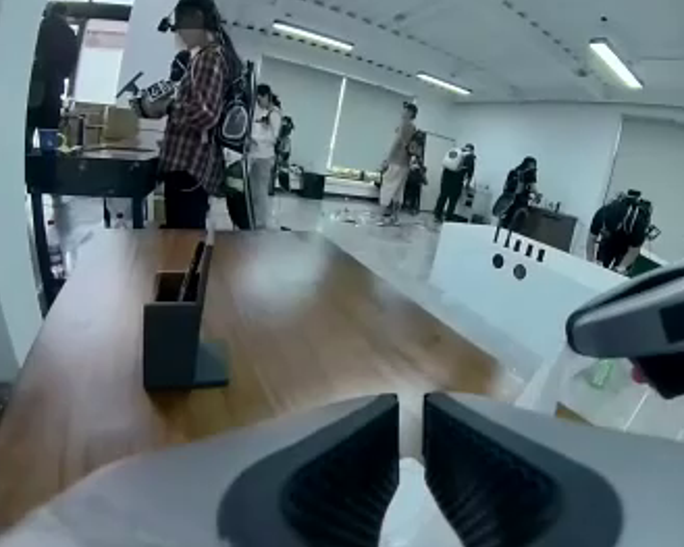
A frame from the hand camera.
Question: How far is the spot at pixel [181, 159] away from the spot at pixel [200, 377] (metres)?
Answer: 1.244

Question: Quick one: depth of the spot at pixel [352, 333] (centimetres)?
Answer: 47.1

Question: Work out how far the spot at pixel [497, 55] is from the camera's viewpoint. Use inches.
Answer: 129.9

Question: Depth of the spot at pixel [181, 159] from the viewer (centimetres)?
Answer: 127.4

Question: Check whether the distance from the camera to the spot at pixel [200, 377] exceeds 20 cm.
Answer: Yes

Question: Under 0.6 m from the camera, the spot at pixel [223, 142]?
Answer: No

